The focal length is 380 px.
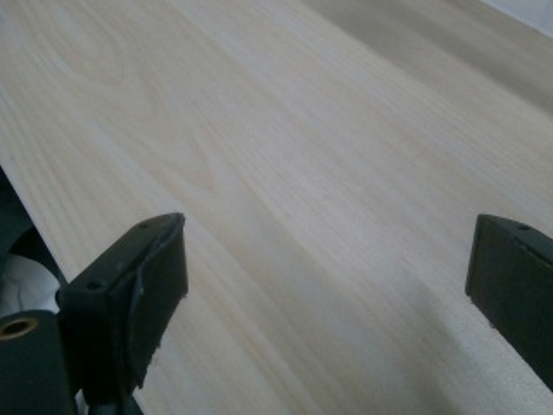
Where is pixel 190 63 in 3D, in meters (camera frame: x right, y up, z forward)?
(-0.040, 0.069, 0.180)

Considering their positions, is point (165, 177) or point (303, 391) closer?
point (303, 391)

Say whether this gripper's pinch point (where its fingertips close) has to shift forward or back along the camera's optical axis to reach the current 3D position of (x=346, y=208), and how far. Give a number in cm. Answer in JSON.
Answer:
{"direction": "forward", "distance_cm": 2.9}

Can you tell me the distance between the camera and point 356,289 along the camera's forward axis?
128 millimetres

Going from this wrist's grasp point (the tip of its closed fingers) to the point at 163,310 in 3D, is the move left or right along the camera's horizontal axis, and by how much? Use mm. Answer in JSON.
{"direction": "left", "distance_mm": 38}

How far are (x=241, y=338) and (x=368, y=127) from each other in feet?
0.314

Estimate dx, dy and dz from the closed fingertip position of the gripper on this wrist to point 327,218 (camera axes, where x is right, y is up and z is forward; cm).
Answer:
(0.6, 0.4, 2.8)

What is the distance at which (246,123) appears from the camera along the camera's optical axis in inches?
6.37

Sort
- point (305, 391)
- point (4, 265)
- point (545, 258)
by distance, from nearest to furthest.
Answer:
point (545, 258) < point (305, 391) < point (4, 265)

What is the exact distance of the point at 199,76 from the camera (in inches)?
6.93

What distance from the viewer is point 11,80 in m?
0.191

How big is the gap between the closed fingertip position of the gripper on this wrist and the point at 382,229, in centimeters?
3.5

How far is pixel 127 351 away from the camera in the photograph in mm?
68

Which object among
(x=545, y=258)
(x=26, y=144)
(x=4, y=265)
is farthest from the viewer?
(x=4, y=265)

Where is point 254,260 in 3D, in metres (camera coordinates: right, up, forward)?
(-0.008, -0.019, 0.137)

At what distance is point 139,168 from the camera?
0.525 ft

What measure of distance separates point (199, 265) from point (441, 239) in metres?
0.088

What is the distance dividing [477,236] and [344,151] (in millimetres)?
70

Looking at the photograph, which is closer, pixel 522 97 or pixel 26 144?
pixel 522 97

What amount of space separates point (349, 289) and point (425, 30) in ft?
0.414

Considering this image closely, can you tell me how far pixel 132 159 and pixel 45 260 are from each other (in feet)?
0.356

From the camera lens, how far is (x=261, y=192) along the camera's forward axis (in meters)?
0.147

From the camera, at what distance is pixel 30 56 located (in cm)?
19.6

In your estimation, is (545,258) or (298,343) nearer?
(545,258)

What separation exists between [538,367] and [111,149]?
166 mm

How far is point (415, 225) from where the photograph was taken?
135mm

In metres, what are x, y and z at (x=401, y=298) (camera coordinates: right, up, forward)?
(0.043, -0.031, 0.125)
